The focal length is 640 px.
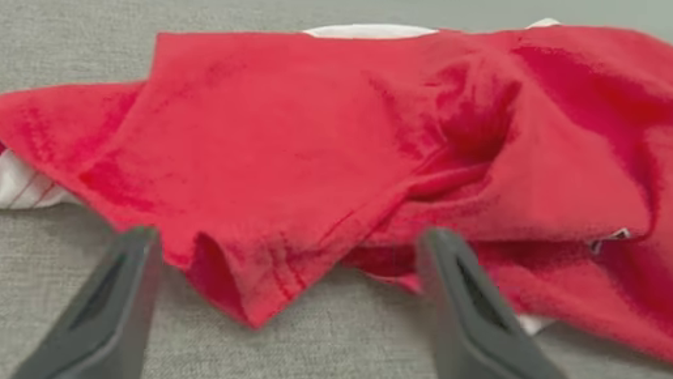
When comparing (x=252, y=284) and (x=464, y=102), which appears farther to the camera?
(x=464, y=102)

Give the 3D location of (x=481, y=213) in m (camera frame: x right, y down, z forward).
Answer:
(0.040, 0.007, 0.185)

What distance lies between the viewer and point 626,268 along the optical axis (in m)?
0.208

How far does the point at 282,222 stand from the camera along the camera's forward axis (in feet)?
0.558

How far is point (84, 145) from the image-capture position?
7.24 inches

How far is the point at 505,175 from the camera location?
188 millimetres

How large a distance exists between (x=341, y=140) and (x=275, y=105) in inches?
0.99

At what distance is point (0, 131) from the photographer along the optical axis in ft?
0.571

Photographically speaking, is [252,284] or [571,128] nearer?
[252,284]

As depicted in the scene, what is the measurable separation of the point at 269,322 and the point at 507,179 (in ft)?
0.259

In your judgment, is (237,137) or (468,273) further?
(237,137)

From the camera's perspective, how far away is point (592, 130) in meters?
0.228

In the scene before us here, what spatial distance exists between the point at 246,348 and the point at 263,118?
0.075m

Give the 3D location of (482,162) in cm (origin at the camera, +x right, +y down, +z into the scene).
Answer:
(4.4, -0.8, 20.1)

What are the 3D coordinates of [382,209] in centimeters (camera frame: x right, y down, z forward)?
(1.3, 0.6, 18.2)

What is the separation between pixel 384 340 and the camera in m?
0.183

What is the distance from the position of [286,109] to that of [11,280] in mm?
99

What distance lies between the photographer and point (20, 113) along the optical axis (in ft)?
0.591

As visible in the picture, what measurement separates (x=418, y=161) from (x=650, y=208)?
0.242 feet

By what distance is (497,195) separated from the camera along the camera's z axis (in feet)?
0.608

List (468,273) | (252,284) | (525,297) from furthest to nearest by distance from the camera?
(525,297), (252,284), (468,273)

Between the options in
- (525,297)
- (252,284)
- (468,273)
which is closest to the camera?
(468,273)

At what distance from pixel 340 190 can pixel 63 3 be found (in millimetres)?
188
